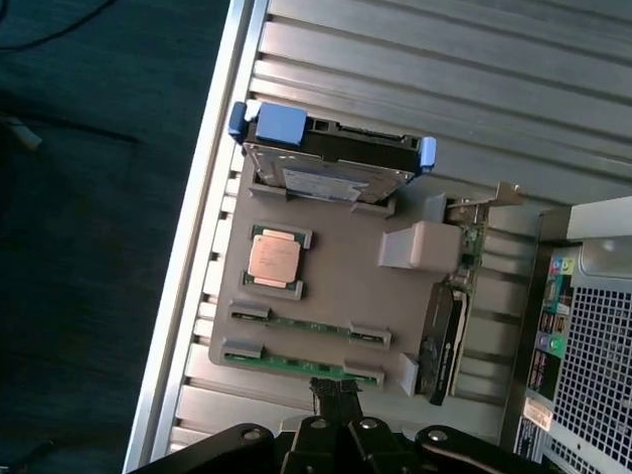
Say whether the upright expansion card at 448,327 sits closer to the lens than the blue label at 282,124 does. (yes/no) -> no
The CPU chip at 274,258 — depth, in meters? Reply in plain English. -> The depth of the CPU chip at 274,258 is 0.357 m.
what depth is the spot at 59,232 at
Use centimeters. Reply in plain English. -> Seen from the camera, the spot at 59,232 lies at a depth of 122.7 cm.
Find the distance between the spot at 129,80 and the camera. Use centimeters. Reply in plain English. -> The depth of the spot at 129,80 is 126.3 cm.
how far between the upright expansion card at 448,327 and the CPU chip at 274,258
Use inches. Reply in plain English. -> The upright expansion card at 448,327 and the CPU chip at 274,258 sit about 6.2 in from each other.
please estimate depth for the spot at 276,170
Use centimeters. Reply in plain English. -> In camera coordinates, the spot at 276,170 has a depth of 27.8 cm.
